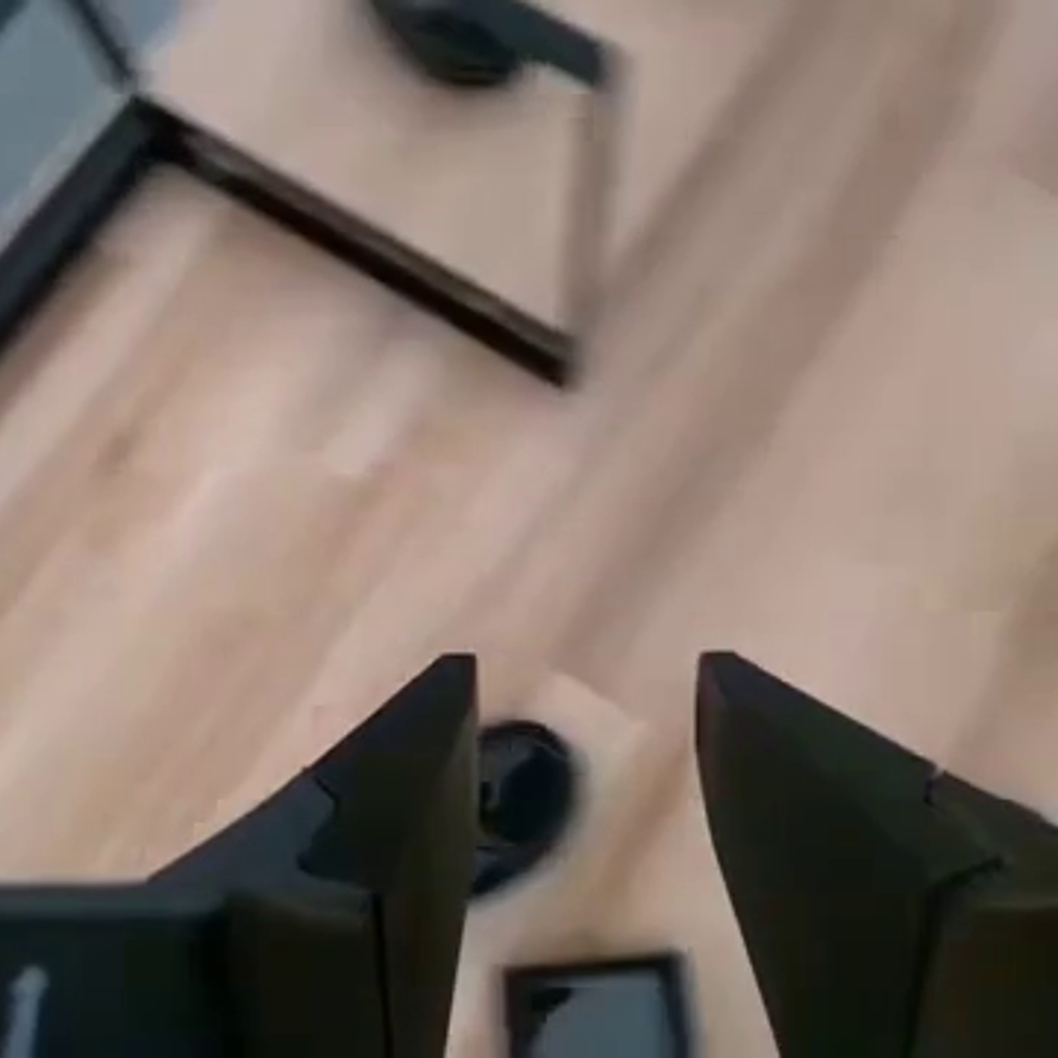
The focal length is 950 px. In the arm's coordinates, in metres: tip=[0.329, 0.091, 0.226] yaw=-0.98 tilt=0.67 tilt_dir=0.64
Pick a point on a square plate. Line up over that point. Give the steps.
Square plate: pixel (586, 1009)
Where the gripper would land: (567, 801)
Offset right in the picture ≈ 0.004 m
Offset up in the picture ≈ -0.065 m
Picture right, in the arm's axes = (cos(yaw), sin(yaw)) = (cos(-0.98), sin(-0.98)) = (0.557, -0.830)
Picture up, in the arm's axes = (-sin(yaw), cos(yaw)) = (0.830, 0.557)
Move = offset right × picture right + offset up × picture up = 0.004 × (0.557, -0.830) + (-0.065) × (0.830, 0.557) = (-0.052, -0.040) m
Target = tip + move = (0.329, 0.091) + (-0.052, -0.040) = (0.277, 0.051) m
Distance to move = √((-0.052)² + (-0.040)²) = 0.066 m
Lined up before moving (within 0.02 m)? 0.066 ≥ 0.02, so no
